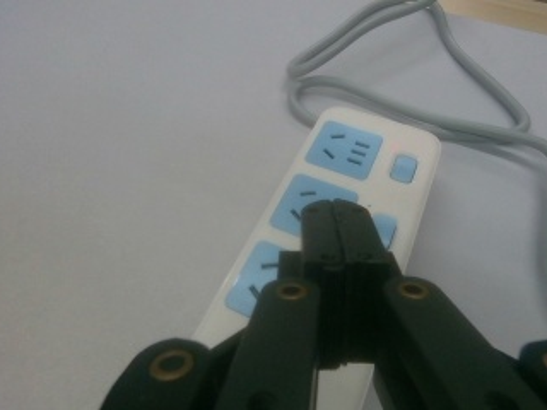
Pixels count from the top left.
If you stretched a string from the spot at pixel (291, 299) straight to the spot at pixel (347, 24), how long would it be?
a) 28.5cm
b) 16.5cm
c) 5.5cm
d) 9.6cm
a
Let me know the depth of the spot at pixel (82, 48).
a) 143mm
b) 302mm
b
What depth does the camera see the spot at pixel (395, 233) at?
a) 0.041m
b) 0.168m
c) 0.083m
b
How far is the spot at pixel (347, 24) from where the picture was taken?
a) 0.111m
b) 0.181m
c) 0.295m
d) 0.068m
c
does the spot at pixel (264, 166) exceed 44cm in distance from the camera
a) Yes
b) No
b
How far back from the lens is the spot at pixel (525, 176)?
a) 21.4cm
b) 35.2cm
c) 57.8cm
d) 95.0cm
a
